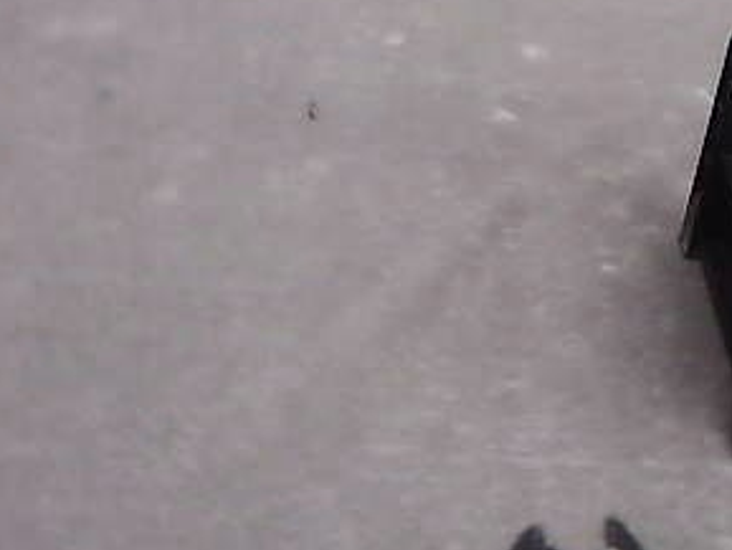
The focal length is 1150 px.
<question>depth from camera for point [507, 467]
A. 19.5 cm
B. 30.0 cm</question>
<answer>B</answer>
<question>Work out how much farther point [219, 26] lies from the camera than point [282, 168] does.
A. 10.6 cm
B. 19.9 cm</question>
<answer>A</answer>
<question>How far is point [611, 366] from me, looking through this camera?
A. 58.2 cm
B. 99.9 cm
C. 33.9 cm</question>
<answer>C</answer>
